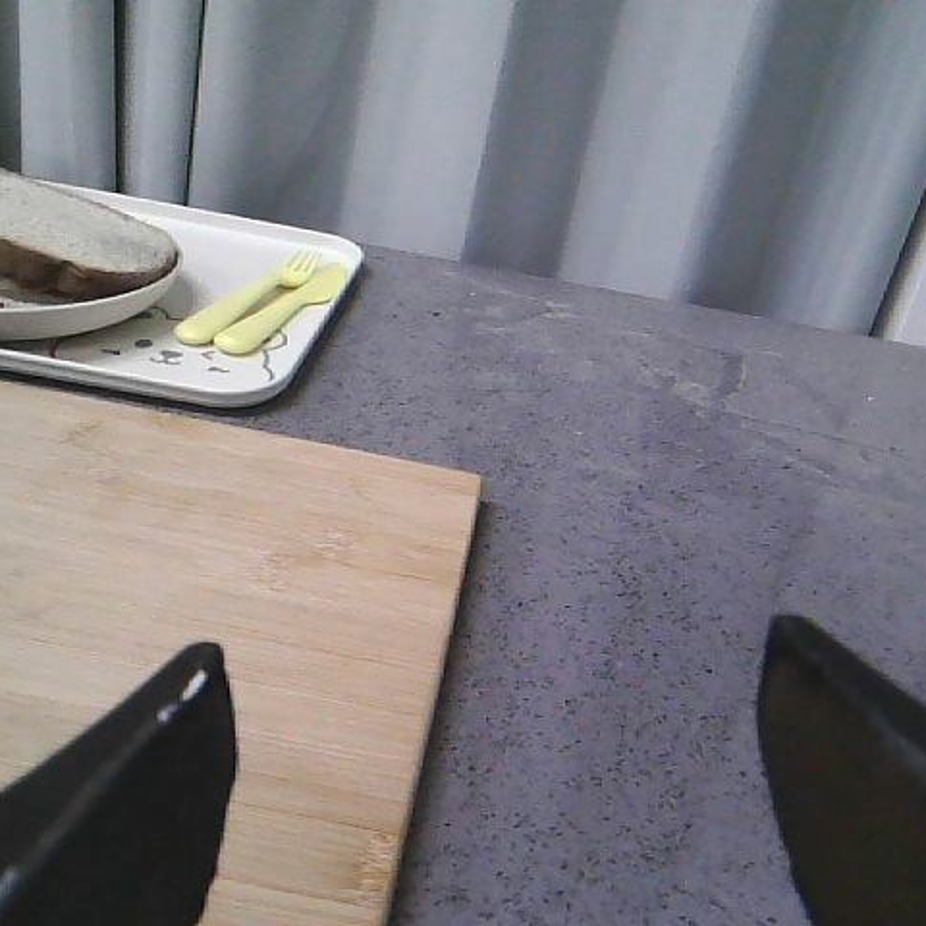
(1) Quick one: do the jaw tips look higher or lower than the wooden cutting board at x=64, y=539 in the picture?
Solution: lower
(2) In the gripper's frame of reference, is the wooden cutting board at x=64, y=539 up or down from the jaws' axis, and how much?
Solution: down by 8.8 cm
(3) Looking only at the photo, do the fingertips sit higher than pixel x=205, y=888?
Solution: yes
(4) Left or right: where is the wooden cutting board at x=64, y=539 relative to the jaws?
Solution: left
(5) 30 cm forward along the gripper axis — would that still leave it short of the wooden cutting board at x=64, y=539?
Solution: no
